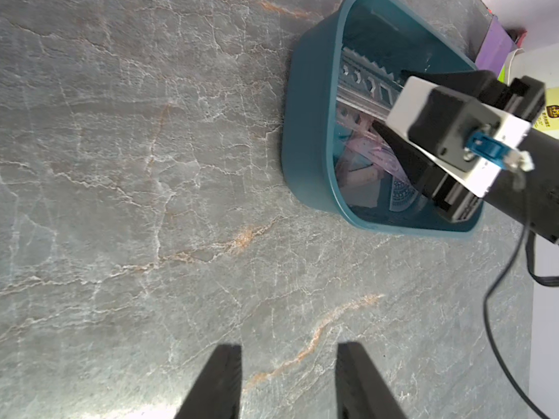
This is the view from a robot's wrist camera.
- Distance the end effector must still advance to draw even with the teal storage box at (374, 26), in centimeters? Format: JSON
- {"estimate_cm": 24.2}
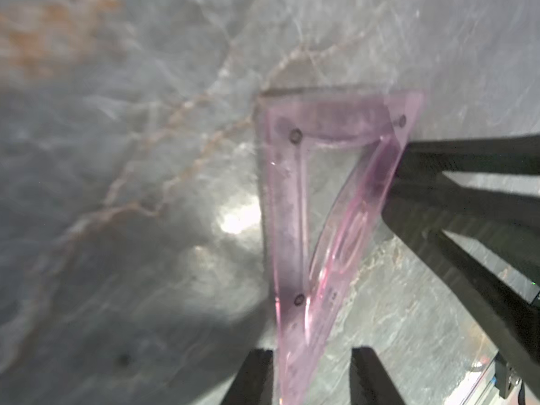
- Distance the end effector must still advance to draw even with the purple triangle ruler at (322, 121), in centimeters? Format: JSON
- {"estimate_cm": 2.7}
